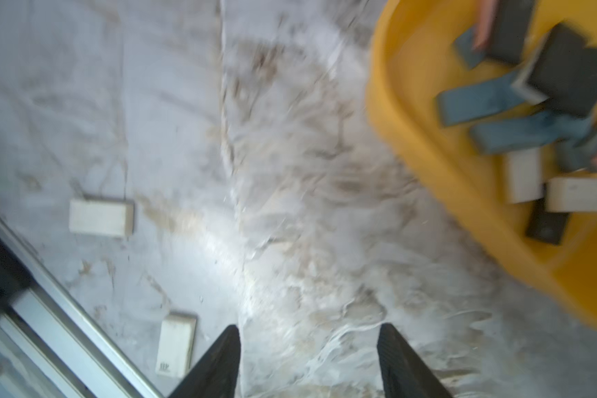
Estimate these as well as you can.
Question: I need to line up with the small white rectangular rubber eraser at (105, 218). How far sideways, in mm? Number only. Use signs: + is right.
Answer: -165

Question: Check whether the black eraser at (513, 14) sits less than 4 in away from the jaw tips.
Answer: Nope.

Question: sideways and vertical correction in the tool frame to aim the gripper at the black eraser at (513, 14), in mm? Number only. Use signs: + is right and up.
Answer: (139, 126)

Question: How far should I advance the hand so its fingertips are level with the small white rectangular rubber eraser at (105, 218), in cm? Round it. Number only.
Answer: 10

